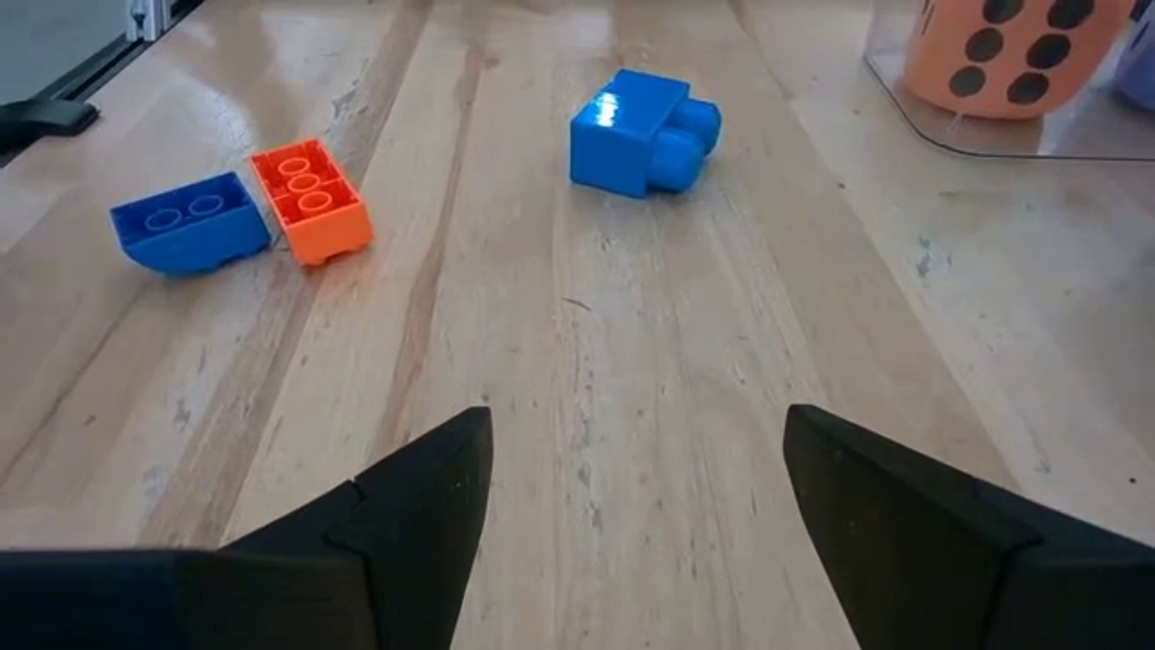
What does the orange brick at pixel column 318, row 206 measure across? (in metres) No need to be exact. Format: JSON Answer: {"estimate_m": 0.03}
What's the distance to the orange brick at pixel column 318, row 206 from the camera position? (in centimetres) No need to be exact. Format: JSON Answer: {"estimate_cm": 25}
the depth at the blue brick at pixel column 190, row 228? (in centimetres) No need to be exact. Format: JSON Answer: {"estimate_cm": 22}
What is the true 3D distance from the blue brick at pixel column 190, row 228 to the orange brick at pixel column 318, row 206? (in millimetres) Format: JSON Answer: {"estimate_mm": 47}
